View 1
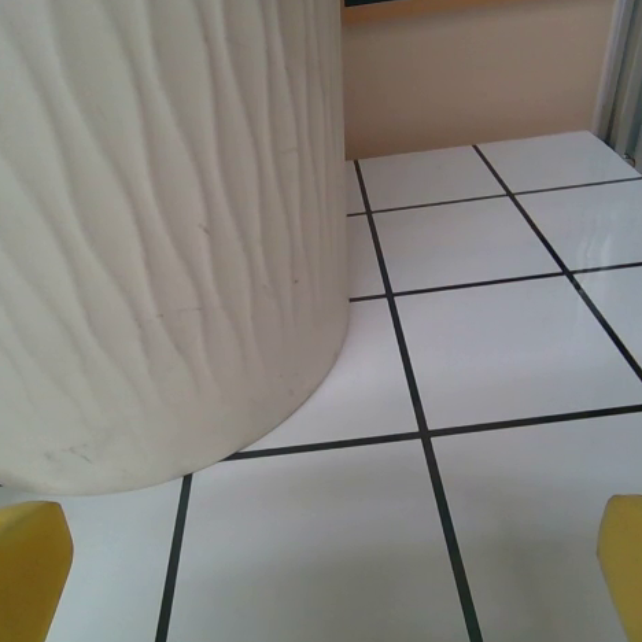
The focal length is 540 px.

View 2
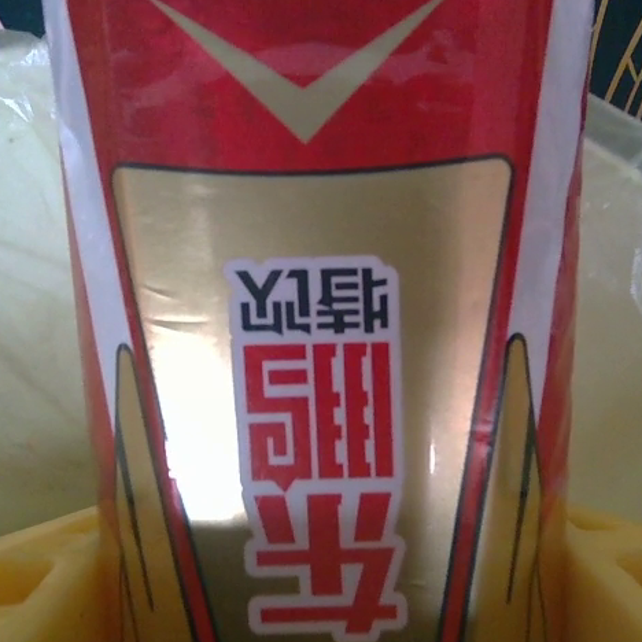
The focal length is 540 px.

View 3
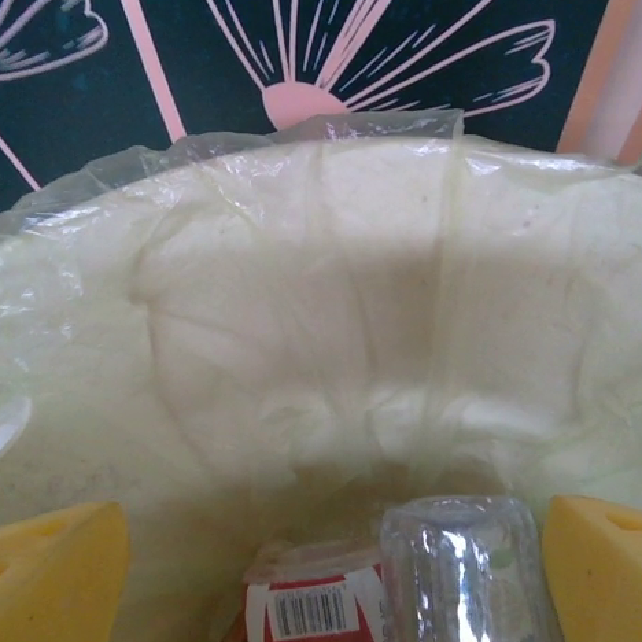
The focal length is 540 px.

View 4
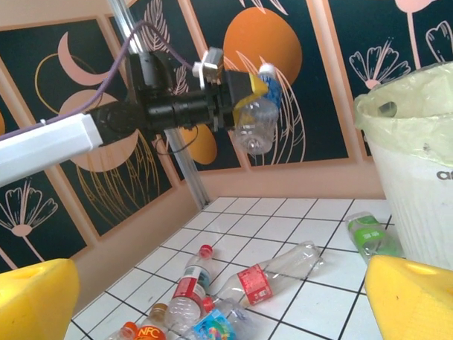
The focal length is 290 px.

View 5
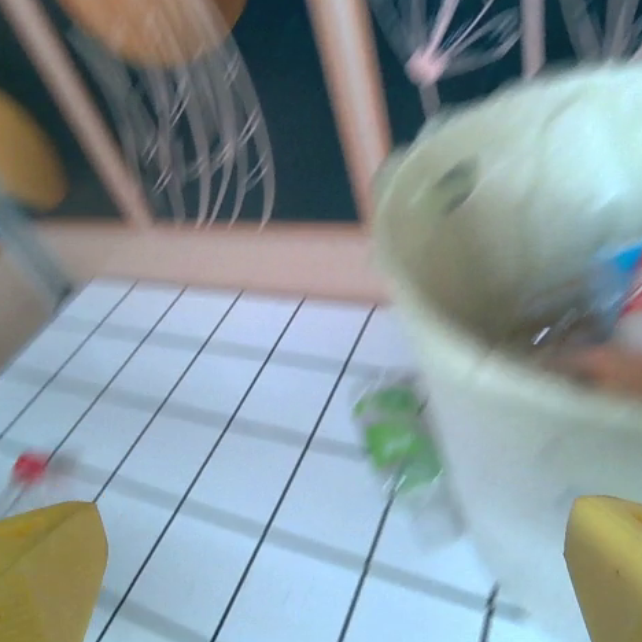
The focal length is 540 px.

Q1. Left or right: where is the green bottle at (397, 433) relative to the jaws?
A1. Right.

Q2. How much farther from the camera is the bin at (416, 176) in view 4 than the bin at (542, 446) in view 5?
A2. 14.0 cm.

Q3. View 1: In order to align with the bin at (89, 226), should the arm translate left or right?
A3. Left.

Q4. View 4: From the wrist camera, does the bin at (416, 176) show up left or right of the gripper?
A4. Right.

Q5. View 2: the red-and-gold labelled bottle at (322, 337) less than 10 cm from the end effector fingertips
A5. Yes.

